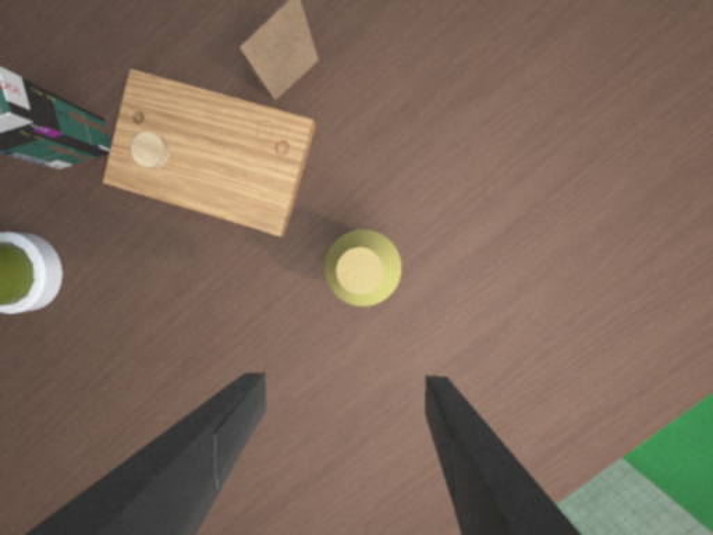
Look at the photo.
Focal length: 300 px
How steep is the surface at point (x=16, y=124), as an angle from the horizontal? roughly 89°
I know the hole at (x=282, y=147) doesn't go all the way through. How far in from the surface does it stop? roughly 0.009 metres
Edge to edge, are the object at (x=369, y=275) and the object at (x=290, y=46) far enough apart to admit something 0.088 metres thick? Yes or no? yes
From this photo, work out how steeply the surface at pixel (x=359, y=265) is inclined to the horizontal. roughly 0°
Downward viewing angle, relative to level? roughly 85°
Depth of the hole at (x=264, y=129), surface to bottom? roughly 0.003 metres
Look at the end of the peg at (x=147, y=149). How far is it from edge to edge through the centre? roughly 0.035 metres
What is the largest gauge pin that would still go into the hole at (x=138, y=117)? roughly 0.013 metres
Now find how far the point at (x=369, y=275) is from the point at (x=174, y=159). roughly 0.264 metres
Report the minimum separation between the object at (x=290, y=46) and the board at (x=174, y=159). roughly 0.013 metres
